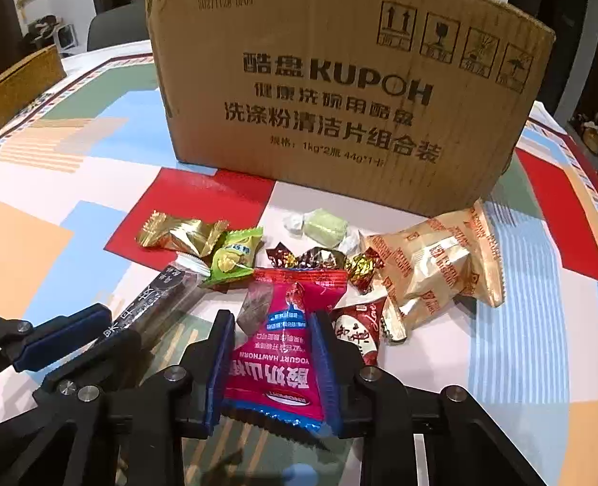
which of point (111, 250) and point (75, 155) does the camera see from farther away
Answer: Point (75, 155).
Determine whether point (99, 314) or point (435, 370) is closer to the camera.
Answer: Point (99, 314).
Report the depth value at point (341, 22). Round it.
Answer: 0.11 meters.
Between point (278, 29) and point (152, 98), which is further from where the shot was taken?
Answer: Point (152, 98).
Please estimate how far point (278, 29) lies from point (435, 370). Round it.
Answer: 0.19 meters.
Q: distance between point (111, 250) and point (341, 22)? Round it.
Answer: 0.19 meters.
